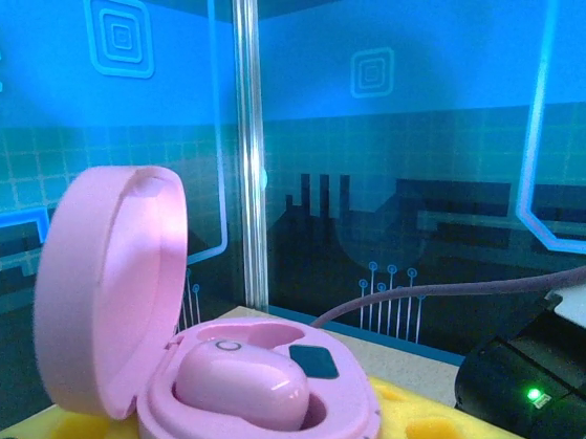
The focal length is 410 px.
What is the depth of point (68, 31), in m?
0.564
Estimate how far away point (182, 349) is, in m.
0.078
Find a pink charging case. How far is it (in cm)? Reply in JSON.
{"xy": [111, 351], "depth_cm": 6.6}
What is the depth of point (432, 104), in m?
0.644
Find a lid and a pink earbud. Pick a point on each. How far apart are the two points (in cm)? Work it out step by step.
Lid: at (92, 241), depth ~ 4.7 cm
Pink earbud: at (246, 381), depth ~ 5.8 cm
Offset across the image ~ 2.6 cm
Depth offset = 5.8 - 4.7 = 1.1 cm
Straight-line distance = sqrt(offset across the image**2 + depth offset**2) = sqrt(2.6**2 + 1.1**2) = 2.8 cm
